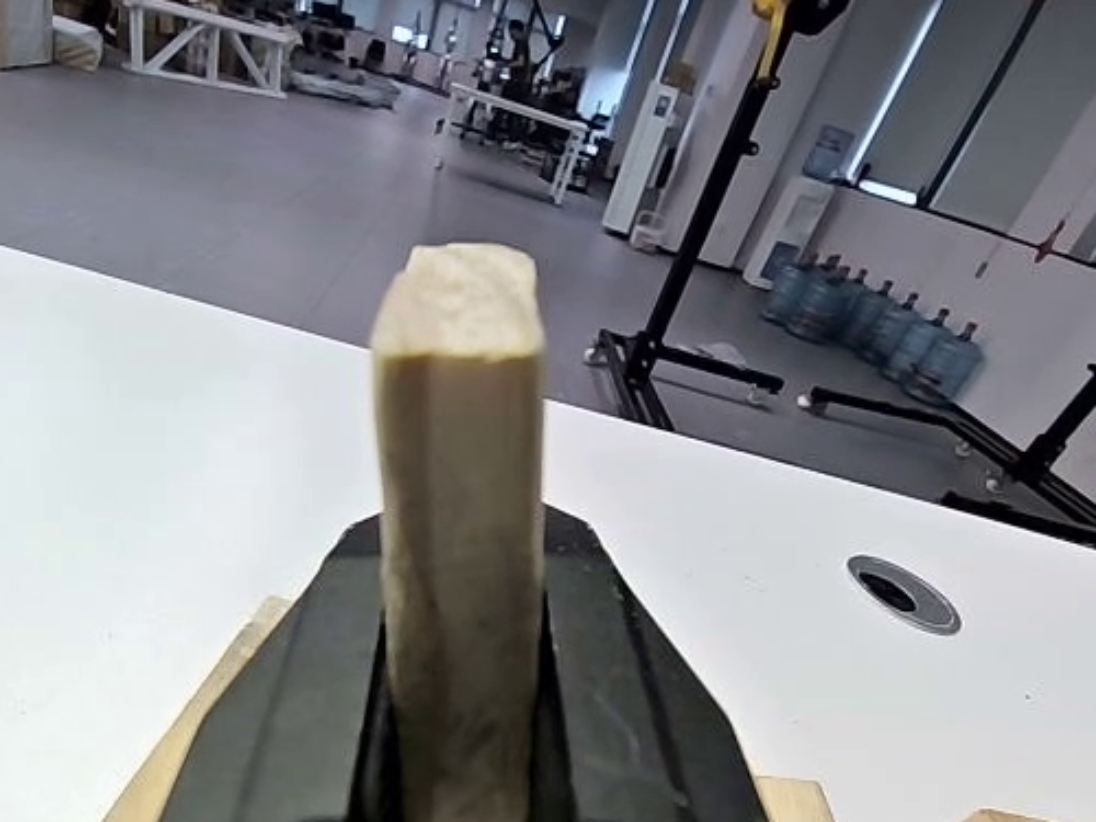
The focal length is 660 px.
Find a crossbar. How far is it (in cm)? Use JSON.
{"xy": [463, 375], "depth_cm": 5.2}
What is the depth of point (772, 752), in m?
0.237
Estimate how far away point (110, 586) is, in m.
0.220
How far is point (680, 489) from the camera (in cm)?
39.0
